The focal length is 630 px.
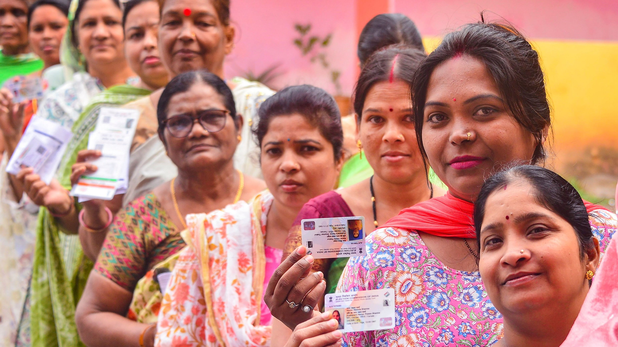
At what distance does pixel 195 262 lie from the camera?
9.59 feet

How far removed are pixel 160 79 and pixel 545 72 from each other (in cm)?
318

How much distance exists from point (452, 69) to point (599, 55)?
5377 mm

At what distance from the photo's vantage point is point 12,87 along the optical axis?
453 centimetres

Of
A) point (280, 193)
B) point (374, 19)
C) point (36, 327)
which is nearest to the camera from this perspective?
point (280, 193)

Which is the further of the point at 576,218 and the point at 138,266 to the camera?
the point at 138,266

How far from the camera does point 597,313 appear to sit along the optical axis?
48.0 inches

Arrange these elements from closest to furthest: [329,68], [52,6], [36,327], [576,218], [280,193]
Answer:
[576,218], [280,193], [36,327], [52,6], [329,68]

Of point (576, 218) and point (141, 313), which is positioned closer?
point (576, 218)

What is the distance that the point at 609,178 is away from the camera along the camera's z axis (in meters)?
6.67

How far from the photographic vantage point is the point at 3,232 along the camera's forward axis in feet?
15.7

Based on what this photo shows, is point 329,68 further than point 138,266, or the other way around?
point 329,68

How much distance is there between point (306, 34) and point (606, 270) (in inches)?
252

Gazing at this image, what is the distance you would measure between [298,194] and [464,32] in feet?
3.75

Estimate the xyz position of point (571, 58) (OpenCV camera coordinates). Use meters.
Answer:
(2.69, -1.18, 6.50)

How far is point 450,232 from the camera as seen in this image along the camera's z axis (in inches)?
74.1

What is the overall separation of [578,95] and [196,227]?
5.07 m

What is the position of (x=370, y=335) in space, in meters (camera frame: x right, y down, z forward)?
(0.18, 0.47, 1.85)

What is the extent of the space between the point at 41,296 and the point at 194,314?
1976mm

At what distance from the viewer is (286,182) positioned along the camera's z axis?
2801 millimetres

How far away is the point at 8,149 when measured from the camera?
15.4ft

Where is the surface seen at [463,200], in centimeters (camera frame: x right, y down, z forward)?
(47, 8, 194)

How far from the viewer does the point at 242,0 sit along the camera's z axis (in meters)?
7.36
